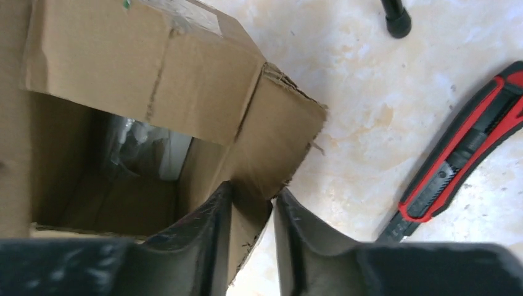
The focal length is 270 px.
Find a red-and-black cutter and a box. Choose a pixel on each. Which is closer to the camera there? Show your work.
Red-and-black cutter: at (487, 121), depth ≈ 20.4 cm
Box: at (155, 61), depth ≈ 11.4 cm
Depths: 11.4 < 20.4
Closer: box
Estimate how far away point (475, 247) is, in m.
0.034
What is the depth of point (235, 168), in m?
0.143
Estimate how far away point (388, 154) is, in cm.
24.7
